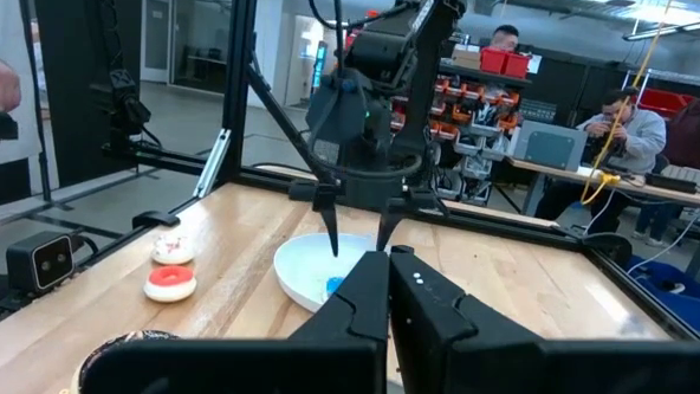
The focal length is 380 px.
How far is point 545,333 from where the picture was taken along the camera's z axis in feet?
1.508

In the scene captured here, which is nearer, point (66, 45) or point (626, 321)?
point (626, 321)

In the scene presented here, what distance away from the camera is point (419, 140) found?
69.4 centimetres

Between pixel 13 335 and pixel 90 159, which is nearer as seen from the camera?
pixel 13 335

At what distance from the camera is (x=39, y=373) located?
0.288m

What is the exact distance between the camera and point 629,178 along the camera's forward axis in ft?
7.325

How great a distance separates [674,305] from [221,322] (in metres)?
2.523

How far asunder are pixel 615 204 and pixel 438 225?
228.3cm

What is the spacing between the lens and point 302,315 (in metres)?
0.409

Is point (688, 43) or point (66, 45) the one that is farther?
point (688, 43)

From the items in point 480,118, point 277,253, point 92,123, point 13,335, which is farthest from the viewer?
point 92,123

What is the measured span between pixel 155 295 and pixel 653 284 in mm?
2775

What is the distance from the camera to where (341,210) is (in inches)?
29.13

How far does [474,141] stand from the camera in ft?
7.199

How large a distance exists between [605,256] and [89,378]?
2.782ft

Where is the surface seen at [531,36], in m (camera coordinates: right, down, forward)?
(2.053, -1.819, 4.276)

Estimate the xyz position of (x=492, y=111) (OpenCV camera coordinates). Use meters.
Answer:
(0.802, -0.479, 2.140)

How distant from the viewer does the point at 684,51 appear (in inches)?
154.35

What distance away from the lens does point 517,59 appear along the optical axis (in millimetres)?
2091

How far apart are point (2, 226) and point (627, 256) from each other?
2638mm

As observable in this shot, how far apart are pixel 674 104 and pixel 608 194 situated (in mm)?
1885

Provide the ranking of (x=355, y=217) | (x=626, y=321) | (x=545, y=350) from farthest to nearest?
(x=355, y=217) → (x=626, y=321) → (x=545, y=350)

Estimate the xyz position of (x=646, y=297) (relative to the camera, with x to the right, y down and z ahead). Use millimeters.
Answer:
(448, 152, 573)
